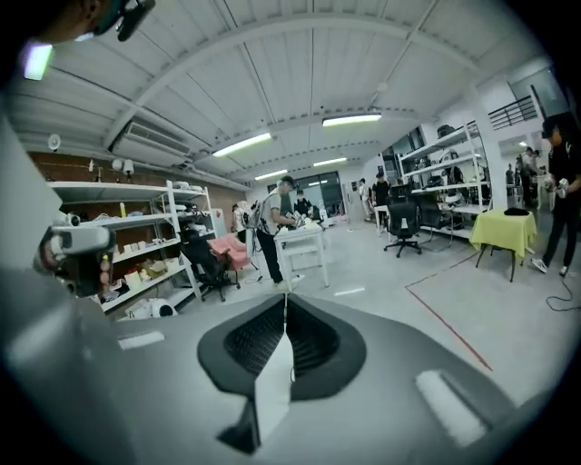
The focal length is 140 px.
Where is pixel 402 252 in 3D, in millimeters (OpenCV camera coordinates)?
(2056, 433, 2064)

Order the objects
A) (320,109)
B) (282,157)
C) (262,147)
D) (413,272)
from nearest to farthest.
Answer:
1. (413,272)
2. (320,109)
3. (262,147)
4. (282,157)

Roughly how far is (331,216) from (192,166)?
4.949 m

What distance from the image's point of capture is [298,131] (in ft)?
9.689

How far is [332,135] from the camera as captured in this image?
3372mm

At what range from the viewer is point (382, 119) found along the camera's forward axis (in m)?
2.517

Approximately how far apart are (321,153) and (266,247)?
4.188 meters

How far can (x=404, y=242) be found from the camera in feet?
6.828

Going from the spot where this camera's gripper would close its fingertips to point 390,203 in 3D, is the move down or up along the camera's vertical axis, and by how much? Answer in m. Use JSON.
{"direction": "up", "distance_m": 0.473}

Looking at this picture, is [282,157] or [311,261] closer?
[311,261]

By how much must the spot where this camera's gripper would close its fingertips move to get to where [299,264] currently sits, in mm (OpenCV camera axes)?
(213, 676, 2649)

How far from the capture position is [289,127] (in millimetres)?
2488

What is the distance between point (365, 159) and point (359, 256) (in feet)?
15.182

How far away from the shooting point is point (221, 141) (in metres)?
2.627

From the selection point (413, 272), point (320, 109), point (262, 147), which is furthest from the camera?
point (262, 147)

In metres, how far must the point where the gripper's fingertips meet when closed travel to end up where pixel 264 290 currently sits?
2.168

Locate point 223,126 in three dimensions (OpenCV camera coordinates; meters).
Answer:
(-1.269, -1.994, 2.170)

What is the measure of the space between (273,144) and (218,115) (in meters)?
1.815

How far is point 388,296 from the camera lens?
1.244 metres

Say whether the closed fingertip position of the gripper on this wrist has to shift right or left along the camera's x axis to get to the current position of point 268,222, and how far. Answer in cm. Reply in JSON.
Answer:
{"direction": "left", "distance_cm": 27.2}

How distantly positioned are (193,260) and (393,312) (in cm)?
252.6

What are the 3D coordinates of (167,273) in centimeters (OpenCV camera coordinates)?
(-184.8, 68.2, 163.9)

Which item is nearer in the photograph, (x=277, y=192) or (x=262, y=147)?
(x=277, y=192)

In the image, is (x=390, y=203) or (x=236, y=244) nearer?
(x=390, y=203)

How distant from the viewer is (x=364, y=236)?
3.615 m

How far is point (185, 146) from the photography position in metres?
2.039

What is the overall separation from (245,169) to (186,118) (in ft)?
10.046
